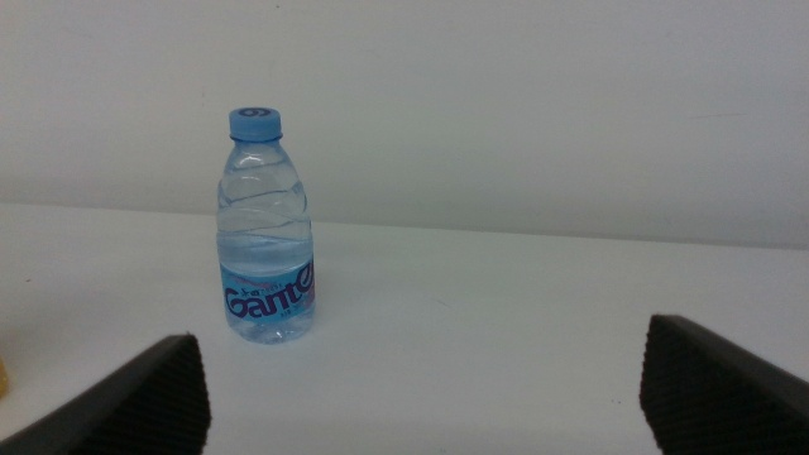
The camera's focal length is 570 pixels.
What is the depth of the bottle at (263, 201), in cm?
41.3
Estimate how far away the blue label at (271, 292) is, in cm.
41.0
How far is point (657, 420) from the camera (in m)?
0.110
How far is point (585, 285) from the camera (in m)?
0.525
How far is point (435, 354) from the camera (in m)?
0.426
